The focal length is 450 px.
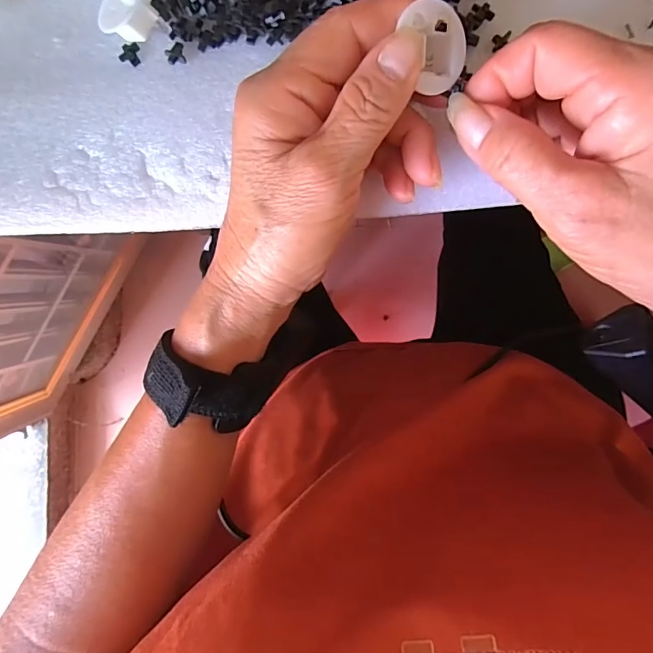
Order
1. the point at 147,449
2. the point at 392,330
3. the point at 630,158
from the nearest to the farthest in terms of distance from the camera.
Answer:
the point at 630,158 < the point at 147,449 < the point at 392,330

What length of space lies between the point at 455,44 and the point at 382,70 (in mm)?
40

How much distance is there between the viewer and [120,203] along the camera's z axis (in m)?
0.22

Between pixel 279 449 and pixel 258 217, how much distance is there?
0.621 ft

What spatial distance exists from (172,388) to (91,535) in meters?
0.08

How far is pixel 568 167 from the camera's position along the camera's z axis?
0.497 ft

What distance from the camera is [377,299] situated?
99.2 centimetres

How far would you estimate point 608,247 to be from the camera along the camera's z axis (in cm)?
15.5

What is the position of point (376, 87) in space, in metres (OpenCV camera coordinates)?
(0.018, -0.084, 0.153)

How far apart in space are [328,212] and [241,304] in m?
0.05

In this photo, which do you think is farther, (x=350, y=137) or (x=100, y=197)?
(x=100, y=197)

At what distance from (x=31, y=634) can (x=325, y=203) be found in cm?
21.8

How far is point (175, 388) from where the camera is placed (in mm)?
185

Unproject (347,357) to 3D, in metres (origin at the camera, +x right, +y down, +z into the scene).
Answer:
(0.016, 0.023, 0.353)

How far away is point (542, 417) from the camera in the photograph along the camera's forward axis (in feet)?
0.94

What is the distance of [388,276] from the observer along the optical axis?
0.97 meters

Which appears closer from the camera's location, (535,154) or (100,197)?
(535,154)

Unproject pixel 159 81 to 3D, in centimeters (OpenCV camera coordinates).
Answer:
(-8.2, -12.0, 21.1)

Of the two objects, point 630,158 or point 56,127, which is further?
point 56,127

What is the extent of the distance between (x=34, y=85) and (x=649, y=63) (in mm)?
258

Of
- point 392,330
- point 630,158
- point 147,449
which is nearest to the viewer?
point 630,158

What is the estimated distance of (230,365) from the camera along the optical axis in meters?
0.20

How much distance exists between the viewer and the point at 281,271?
17.6 centimetres
